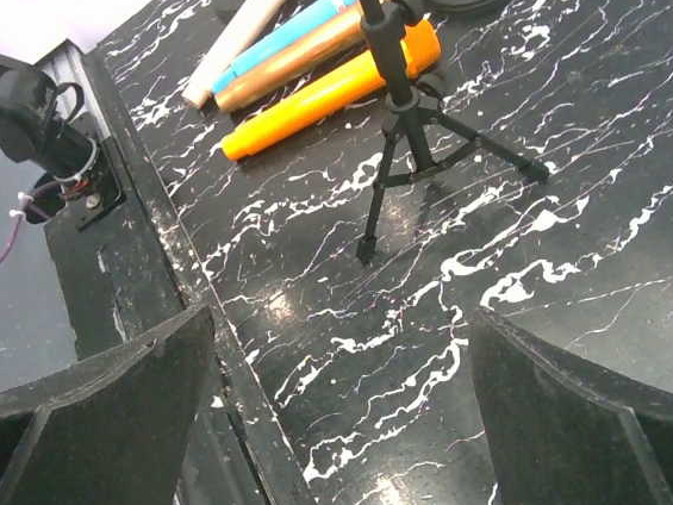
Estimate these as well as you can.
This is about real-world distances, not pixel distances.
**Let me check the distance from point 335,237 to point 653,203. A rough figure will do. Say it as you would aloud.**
Twenty-four centimetres

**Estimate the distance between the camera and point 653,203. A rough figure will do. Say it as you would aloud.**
Thirty-three centimetres

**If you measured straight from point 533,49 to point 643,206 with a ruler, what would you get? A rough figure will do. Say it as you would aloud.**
Eighteen centimetres

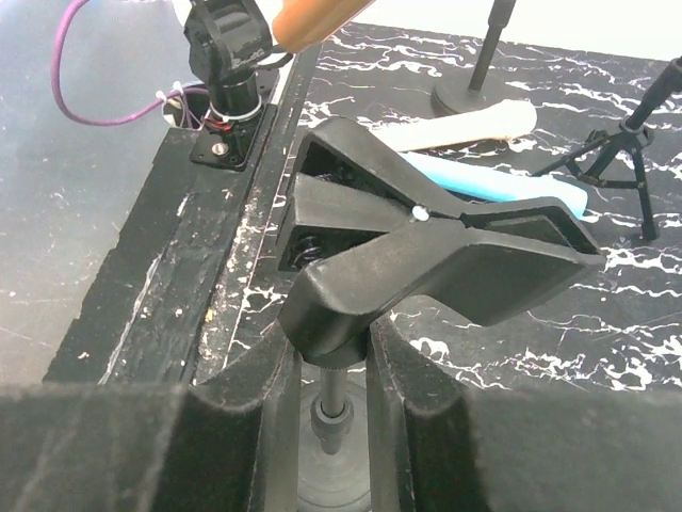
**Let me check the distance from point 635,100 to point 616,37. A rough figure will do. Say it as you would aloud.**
Seventeen centimetres

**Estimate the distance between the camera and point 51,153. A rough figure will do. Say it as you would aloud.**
Fifty-one centimetres

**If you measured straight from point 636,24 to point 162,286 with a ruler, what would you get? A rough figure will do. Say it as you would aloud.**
Eighty-one centimetres

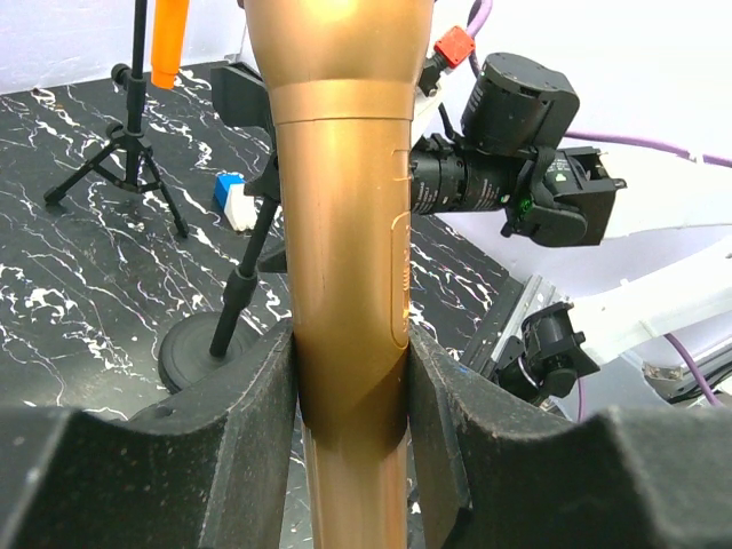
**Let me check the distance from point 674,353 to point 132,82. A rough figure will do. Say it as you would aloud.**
Eighty-nine centimetres

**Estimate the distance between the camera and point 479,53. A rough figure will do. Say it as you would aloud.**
Sixty-eight centimetres

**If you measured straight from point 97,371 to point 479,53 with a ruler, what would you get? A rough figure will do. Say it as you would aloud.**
Sixty-seven centimetres

